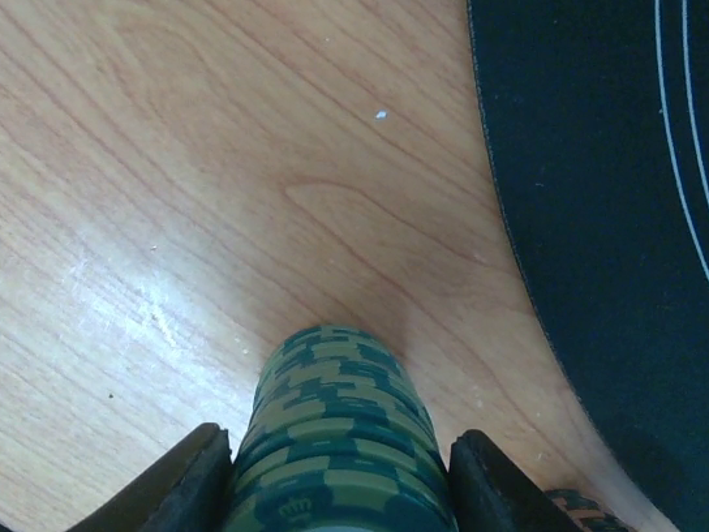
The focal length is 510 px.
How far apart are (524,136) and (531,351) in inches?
2.28

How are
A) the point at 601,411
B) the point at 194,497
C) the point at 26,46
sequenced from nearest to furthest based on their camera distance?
1. the point at 194,497
2. the point at 26,46
3. the point at 601,411

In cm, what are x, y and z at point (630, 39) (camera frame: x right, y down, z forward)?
(6.8, -5.6, 12.8)

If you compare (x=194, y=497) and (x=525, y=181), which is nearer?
(x=194, y=497)

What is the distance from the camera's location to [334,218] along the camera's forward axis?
0.132m

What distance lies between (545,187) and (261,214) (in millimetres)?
73

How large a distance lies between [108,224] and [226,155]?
0.035 metres

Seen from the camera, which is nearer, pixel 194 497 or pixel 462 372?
pixel 194 497

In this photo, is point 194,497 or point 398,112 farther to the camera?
point 398,112

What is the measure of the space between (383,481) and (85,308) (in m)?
0.095

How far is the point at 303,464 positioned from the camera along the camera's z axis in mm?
77

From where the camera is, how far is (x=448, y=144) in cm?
13.1

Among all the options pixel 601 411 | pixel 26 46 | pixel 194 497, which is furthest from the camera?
pixel 601 411

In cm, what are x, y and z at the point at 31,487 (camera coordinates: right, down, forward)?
(-9.1, 6.2, 13.8)

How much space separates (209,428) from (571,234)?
0.333 feet

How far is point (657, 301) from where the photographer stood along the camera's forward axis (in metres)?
0.141

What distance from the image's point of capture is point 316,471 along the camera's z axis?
0.246ft

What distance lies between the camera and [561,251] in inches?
5.36

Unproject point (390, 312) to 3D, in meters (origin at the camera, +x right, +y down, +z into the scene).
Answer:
(0.009, 0.012, 0.137)

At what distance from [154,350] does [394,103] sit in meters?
0.089

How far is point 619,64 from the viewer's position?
12.9 cm

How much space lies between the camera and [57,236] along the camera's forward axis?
0.416 ft

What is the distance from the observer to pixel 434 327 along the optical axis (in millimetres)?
139
